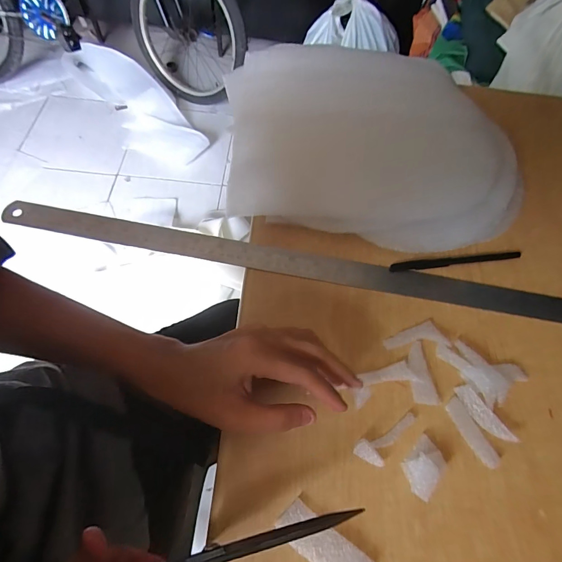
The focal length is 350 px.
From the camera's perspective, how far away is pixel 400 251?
371 mm

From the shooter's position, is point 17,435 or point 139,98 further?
point 139,98

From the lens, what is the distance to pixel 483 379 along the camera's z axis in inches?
12.36

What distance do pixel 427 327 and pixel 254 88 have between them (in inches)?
13.74

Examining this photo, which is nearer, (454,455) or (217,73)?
(454,455)

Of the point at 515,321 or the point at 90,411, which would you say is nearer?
the point at 515,321

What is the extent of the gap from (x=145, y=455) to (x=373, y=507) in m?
0.290

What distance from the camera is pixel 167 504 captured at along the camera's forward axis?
0.436m

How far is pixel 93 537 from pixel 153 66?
1.649 m

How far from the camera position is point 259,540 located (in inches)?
8.89

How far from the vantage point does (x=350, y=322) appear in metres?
0.340

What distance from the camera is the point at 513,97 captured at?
50.3 centimetres

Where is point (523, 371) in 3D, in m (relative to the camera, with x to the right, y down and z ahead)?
(0.226, 0.084, 0.326)

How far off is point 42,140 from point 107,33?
2.162ft

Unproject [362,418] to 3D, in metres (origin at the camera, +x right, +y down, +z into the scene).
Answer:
(0.070, 0.119, 0.302)

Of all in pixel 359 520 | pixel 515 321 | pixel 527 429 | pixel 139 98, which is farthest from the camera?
pixel 139 98

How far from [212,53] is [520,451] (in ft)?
5.165

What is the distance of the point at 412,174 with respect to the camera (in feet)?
1.241

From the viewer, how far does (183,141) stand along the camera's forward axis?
54.40 inches

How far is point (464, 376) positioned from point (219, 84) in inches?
60.19

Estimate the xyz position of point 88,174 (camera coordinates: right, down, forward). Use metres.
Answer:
(-0.729, -0.403, 1.322)

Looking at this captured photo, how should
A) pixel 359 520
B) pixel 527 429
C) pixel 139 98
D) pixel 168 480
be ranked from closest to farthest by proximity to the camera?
pixel 359 520 → pixel 527 429 → pixel 168 480 → pixel 139 98

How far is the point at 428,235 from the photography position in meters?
0.371
